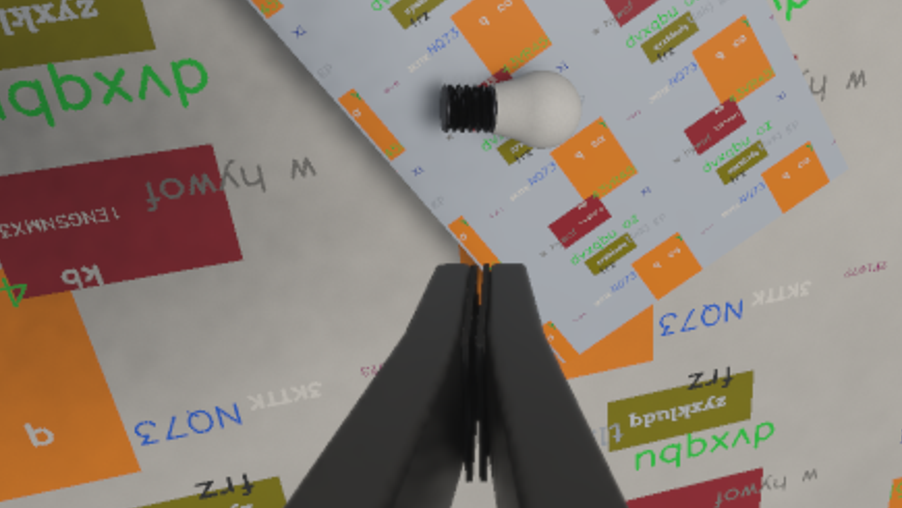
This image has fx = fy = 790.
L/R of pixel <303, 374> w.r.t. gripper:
left
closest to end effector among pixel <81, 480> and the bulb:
the bulb
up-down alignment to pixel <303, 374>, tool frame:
down 4 inches
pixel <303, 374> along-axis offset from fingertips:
6 inches
